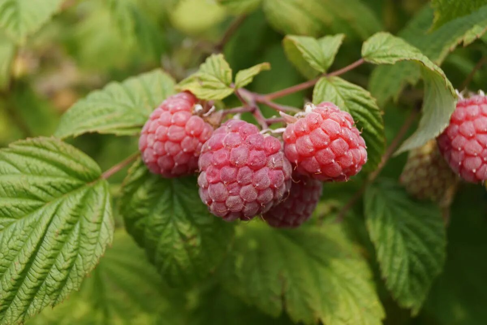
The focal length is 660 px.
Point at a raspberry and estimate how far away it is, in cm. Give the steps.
Pixel: (242, 172)
Opposite edges: (240, 120), (243, 219)
Size in pixels = √((243 - 240)² + (219 - 120)²) = 99 px
True size ≈ 2.1 cm
Depth = focal length × true size / size in pixels = 660 × 2.1 / 99 = 14.0 cm
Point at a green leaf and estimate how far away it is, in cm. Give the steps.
Pixel: (406, 241)
Opposite edges: (387, 180), (420, 308)
Size in pixels = √((420 - 387)² + (308 - 180)²) = 132 px
True size ≈ 3.5 cm
Depth = focal length × true size / size in pixels = 660 × 3.5 / 132 = 17.5 cm
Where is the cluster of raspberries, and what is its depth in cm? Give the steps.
Pixel: (253, 158)
Opposite edges: (138, 146), (360, 168)
Size in pixels = √((360 - 138)² + (168 - 146)²) = 223 px
True size ≈ 4.8 cm
Depth = focal length × true size / size in pixels = 660 × 4.8 / 223 = 14.2 cm
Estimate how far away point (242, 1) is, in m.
0.191
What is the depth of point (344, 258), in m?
0.181
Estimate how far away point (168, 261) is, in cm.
15.7
